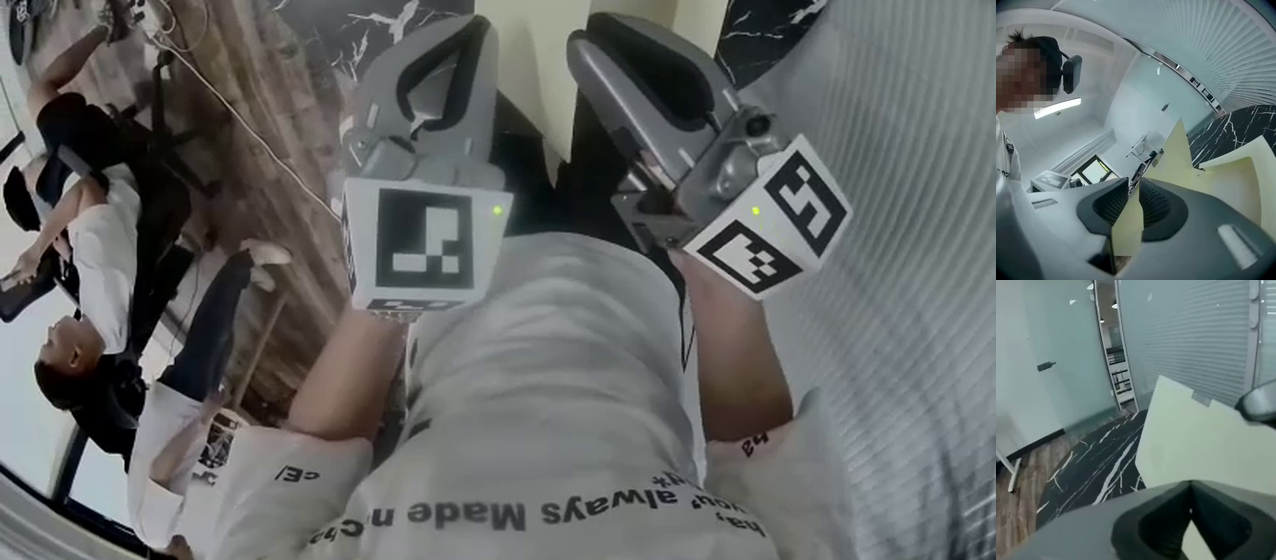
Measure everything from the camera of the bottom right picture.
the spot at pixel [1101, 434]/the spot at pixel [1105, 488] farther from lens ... The spot at pixel [1101, 434]
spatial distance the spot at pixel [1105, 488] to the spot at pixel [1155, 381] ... 81 centimetres
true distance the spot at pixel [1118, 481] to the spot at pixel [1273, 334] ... 67 centimetres
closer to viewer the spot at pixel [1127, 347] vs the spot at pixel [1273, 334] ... The spot at pixel [1273, 334]
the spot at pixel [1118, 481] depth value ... 41 centimetres
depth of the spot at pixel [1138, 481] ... 38 centimetres
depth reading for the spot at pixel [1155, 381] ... 100 centimetres
